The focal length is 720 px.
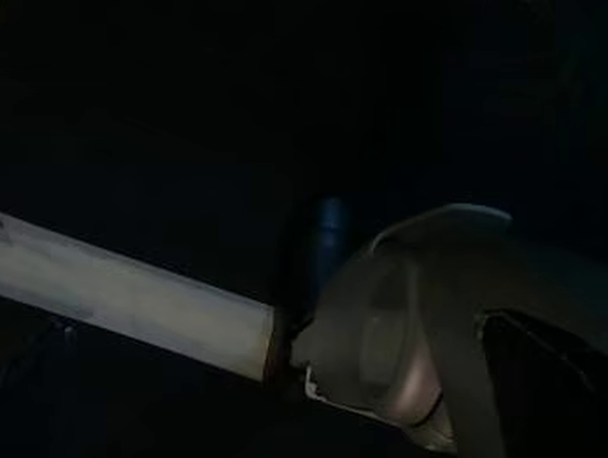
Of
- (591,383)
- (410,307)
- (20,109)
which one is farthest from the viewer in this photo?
(20,109)

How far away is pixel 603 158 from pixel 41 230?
20.92 inches

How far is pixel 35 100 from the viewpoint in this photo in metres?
0.61

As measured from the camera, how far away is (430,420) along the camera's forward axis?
28.6 cm

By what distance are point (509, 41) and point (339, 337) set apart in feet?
1.35

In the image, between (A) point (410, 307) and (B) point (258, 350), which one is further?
(B) point (258, 350)

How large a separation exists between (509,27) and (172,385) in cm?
45.1

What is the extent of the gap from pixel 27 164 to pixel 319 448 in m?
0.38

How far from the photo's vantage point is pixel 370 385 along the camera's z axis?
0.32 m

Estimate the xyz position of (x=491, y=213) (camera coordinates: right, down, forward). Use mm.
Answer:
(73, -6, 287)

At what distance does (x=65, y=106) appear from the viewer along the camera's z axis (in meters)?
0.61

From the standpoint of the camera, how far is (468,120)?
0.68 meters

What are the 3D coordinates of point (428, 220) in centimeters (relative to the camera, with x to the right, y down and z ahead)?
(5.5, -0.4, 32.3)

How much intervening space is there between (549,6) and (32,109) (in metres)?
0.48

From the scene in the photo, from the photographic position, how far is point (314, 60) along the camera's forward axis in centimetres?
65.1

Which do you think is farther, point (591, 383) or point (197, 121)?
point (197, 121)

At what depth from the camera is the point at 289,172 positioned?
25.83 inches

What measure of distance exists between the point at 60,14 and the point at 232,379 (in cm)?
36.2

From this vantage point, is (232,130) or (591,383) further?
(232,130)

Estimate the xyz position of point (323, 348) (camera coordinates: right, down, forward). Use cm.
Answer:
(1.2, 7.1, 43.0)

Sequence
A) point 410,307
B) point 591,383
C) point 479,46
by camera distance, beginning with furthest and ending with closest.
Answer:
point 479,46 > point 410,307 > point 591,383

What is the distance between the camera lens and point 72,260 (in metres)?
0.63

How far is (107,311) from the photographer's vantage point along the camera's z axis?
25.04 inches
